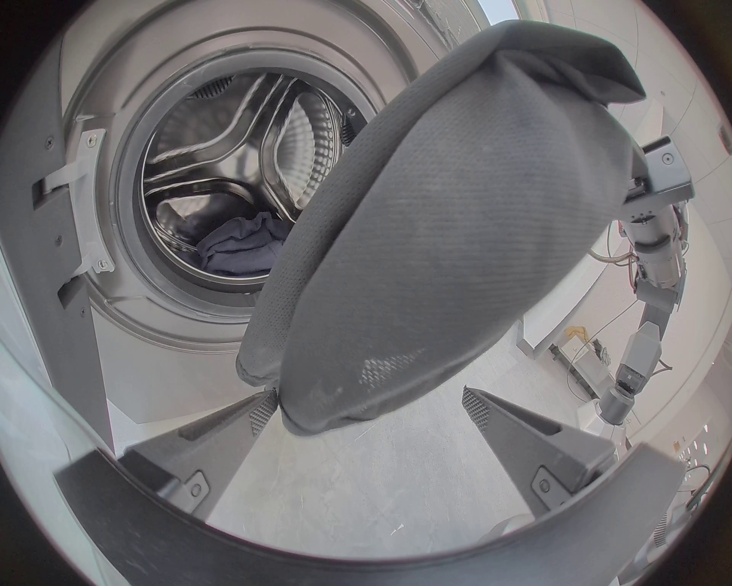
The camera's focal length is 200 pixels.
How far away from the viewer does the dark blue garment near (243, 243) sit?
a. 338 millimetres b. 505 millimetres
a
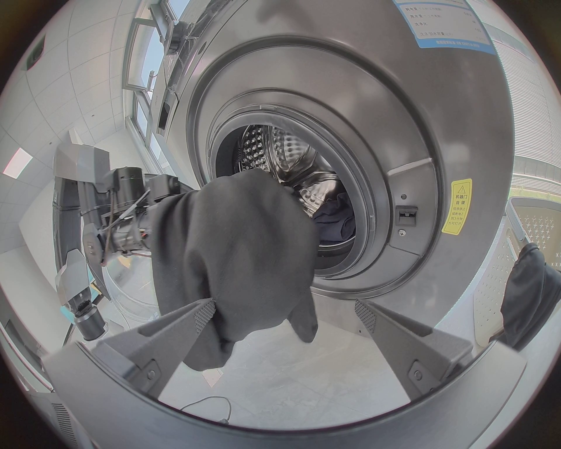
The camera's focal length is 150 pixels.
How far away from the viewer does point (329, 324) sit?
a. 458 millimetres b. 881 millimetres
a
